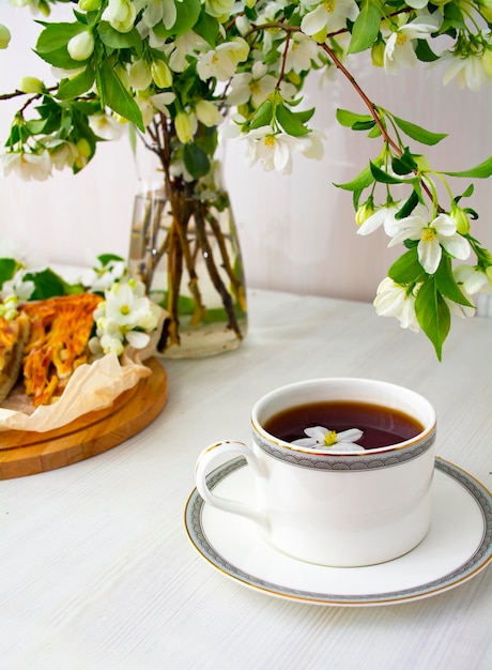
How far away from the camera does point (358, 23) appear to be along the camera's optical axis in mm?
513

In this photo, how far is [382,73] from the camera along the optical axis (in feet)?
3.01

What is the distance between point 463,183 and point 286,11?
1.28ft

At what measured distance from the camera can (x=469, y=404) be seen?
71cm

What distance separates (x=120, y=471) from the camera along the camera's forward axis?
2.06 feet

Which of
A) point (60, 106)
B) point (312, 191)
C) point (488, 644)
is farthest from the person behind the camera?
point (312, 191)

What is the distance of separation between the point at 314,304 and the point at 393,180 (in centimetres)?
57

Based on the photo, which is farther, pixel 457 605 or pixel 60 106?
pixel 60 106

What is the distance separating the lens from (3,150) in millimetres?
728

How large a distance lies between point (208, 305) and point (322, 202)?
279 mm

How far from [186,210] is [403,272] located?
39cm

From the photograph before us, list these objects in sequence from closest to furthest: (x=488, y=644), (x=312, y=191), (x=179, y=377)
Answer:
(x=488, y=644)
(x=179, y=377)
(x=312, y=191)

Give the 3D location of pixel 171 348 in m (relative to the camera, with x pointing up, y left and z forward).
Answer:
(-0.01, 0.08, 0.85)

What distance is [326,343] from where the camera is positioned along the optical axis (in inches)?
34.9

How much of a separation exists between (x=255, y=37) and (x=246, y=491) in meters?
0.41

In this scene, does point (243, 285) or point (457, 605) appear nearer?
point (457, 605)

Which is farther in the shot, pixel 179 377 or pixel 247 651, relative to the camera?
pixel 179 377

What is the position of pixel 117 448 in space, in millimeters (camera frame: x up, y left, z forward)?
(-100, 113, 667)

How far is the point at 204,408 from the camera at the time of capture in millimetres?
736

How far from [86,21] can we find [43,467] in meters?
0.35

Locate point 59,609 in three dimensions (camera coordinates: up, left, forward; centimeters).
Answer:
(-17, 11, 46)

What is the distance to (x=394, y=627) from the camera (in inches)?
17.1

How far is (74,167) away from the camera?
0.72m
